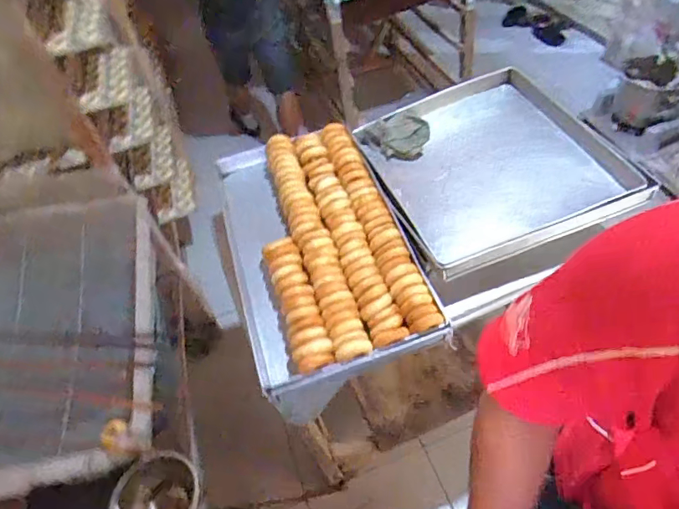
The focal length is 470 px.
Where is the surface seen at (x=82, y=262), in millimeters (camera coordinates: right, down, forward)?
(-613, 19, 1153)

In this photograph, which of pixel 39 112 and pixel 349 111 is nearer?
pixel 39 112

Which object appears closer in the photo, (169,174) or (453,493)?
(453,493)

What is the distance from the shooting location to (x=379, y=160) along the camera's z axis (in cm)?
119.0

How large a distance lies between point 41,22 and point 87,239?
2.589 ft

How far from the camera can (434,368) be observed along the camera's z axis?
4.768 ft

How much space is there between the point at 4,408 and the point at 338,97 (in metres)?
1.96

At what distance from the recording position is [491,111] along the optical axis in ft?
4.06

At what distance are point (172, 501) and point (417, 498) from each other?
760 millimetres

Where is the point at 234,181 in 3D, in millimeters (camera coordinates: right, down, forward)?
(-276, -193, 1255)

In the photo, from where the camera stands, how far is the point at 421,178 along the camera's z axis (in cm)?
113.0

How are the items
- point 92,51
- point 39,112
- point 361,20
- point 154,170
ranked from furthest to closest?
point 361,20
point 154,170
point 92,51
point 39,112

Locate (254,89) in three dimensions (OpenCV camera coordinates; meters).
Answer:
(-0.467, -0.908, 2.629)

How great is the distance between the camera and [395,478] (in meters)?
1.46

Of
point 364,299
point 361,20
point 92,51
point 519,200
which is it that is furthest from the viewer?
point 361,20

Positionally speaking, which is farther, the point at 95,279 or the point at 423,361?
the point at 423,361

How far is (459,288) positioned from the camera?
0.97 m

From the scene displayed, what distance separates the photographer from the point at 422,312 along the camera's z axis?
0.89 m

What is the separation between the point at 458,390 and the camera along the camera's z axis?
57.30 inches

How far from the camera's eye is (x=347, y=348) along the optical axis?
88.5 centimetres

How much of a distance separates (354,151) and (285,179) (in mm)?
191

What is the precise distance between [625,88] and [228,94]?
2032 mm

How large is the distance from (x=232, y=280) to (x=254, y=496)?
0.75 metres
